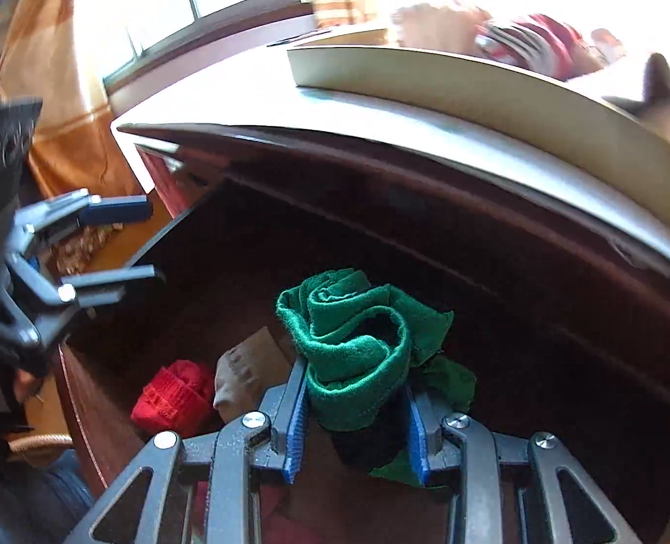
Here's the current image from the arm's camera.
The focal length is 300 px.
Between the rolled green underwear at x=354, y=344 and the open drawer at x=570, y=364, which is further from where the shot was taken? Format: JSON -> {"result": "open drawer"}
